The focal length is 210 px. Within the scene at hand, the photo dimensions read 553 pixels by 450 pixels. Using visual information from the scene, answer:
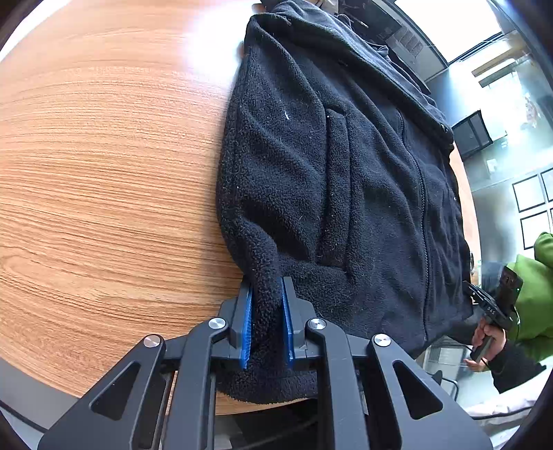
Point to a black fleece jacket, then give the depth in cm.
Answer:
(332, 180), 21.1 cm

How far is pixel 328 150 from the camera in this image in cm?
22.2

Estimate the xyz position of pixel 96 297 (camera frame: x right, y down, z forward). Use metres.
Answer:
(-0.143, 0.057, 0.129)

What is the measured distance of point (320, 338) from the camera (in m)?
0.07

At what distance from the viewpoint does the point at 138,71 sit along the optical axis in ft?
0.57

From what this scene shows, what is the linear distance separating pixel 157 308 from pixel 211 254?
0.216 feet

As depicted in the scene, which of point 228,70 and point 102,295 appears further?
point 228,70

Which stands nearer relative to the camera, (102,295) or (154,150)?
(102,295)

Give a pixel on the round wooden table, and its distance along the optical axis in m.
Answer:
[103, 180], 0.147 m

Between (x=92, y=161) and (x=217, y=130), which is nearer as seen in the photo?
(x=92, y=161)

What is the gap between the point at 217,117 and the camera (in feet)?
0.67

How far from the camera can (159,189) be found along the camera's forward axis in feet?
0.55

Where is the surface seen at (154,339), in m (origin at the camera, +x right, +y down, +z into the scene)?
(-0.043, 0.041, 0.064)

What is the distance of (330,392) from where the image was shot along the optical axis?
1.75 inches

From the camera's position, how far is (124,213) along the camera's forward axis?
15.2cm

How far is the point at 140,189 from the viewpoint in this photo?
16.1 cm

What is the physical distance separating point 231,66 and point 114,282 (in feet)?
0.94

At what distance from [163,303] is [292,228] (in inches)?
4.91

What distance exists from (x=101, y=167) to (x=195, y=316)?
0.523 ft
